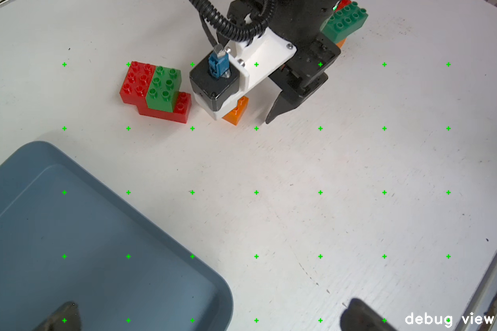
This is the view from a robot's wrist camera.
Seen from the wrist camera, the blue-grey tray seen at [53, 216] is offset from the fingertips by 17.8 centimeters left.
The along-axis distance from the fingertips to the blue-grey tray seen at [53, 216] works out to 17.7 centimeters.
